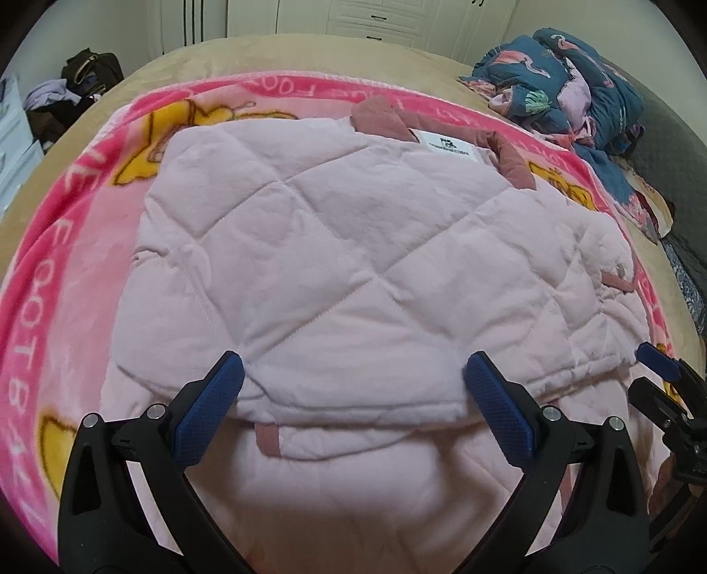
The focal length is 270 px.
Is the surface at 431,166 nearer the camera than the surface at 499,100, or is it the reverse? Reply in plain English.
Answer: Of the surface at 431,166 and the surface at 499,100, the camera is closer to the surface at 431,166.
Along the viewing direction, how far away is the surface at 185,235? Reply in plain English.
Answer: In camera coordinates, the surface at 185,235 has a depth of 11.6 cm.
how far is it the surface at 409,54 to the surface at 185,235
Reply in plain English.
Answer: The distance from the surface at 409,54 to the surface at 185,235 is 128.5 cm.
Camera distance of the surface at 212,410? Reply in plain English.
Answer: As far as I can tell, the surface at 212,410 is 7.4 cm from the camera.
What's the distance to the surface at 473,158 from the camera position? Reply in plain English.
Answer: In camera coordinates, the surface at 473,158 has a depth of 28.3 cm.
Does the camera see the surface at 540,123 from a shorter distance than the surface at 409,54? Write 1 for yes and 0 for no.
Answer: 1
